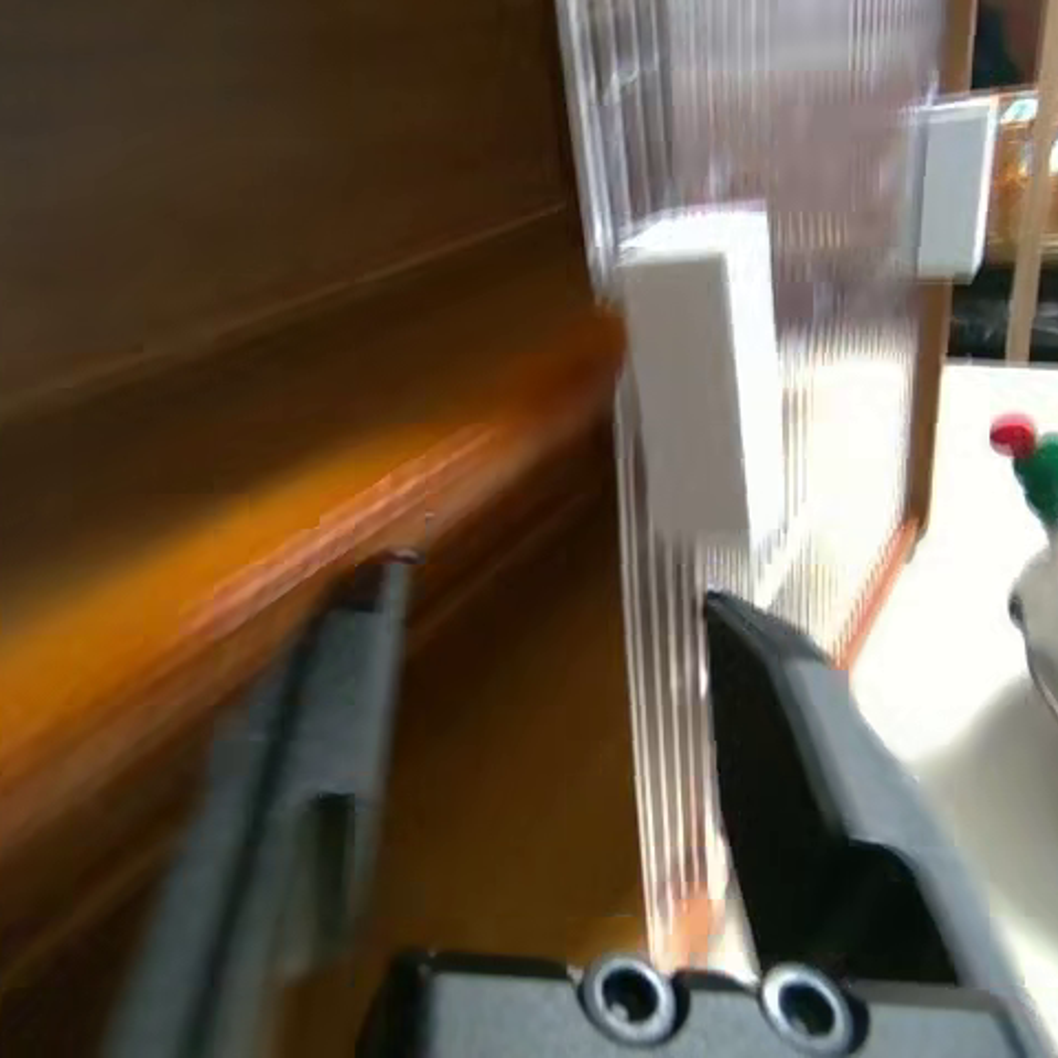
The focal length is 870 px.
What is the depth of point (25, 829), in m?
0.08
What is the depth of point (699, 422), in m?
0.14
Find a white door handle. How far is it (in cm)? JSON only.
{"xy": [693, 373], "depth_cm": 13.4}
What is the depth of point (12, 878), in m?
0.08
